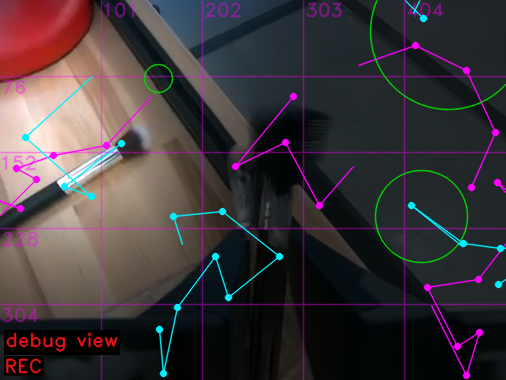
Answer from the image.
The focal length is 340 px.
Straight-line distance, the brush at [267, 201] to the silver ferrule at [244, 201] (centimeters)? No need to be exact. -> Around 1 cm.
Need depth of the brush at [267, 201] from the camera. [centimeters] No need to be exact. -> Around 10 cm.
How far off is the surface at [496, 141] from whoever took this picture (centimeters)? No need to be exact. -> Around 125 cm.
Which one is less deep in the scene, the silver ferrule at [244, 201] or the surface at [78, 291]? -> The silver ferrule at [244, 201].
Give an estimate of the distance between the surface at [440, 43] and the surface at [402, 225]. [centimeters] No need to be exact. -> Around 86 cm.
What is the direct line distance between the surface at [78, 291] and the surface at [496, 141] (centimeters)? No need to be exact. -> Around 144 cm.
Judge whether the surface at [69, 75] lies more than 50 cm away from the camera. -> No.
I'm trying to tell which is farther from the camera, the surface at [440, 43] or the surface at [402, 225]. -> The surface at [440, 43].
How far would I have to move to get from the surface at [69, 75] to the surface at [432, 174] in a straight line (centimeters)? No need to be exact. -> Around 120 cm.
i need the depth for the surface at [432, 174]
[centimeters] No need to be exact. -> Around 120 cm.
